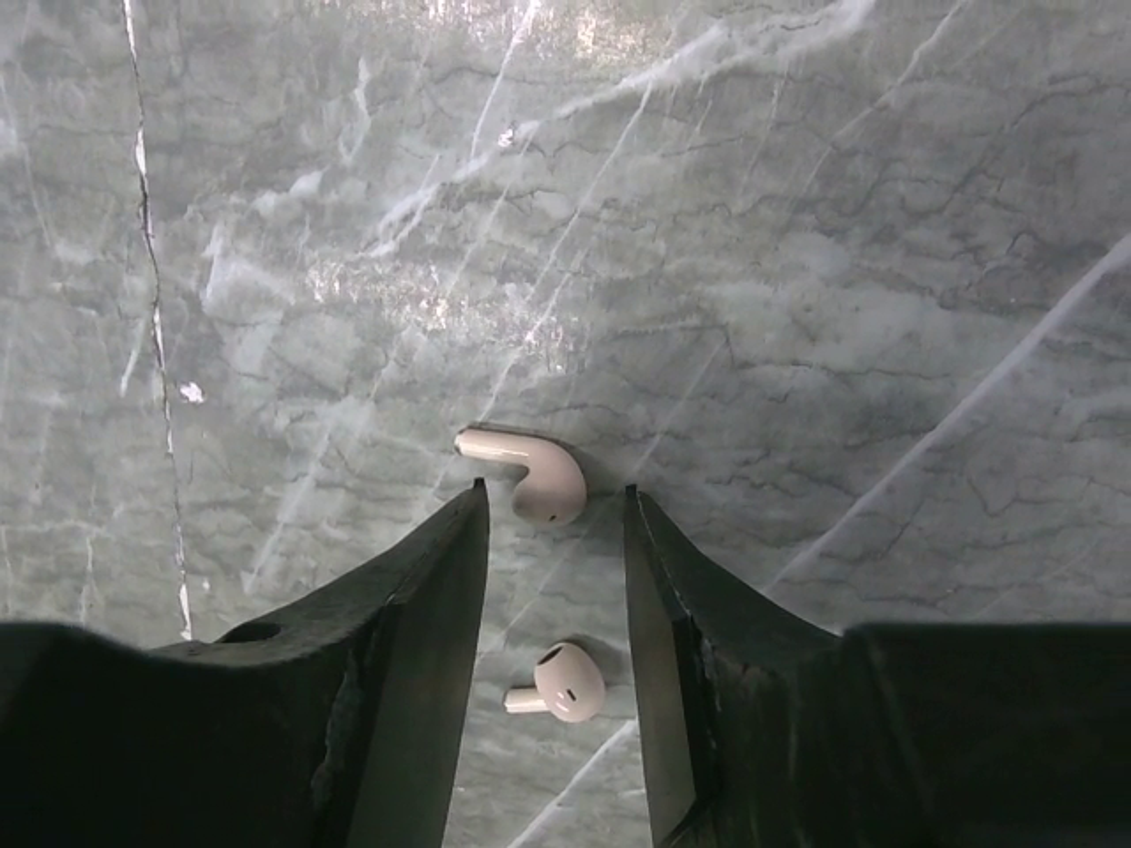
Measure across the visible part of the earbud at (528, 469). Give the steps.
True size ≈ 2.6 cm
Endpoints: (493, 431), (574, 517)
Size in the image = √((574 - 493)² + (517 - 431)²) = 118 px
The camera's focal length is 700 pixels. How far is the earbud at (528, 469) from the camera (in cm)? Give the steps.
Depth = focal length × true size / size in the image = 700 × 2.6 / 118 = 15.4 cm
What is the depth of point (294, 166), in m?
0.144
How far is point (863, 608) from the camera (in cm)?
14.9
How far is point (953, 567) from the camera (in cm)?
14.1
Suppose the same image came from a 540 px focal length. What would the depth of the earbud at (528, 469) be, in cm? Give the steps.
Depth = focal length × true size / size in the image = 540 × 2.6 / 118 = 11.9 cm
